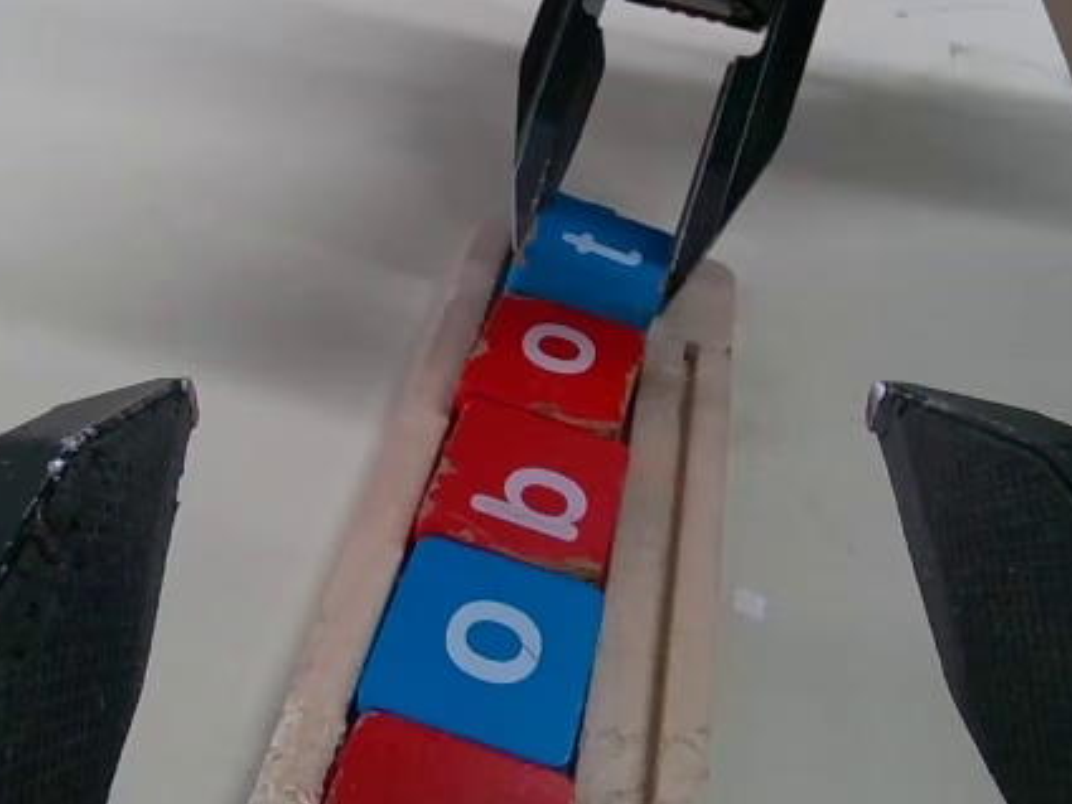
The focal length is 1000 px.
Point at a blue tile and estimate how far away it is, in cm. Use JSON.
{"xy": [485, 641], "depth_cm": 14.9}
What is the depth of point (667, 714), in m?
0.149
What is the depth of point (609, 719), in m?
0.147
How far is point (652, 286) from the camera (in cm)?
20.6
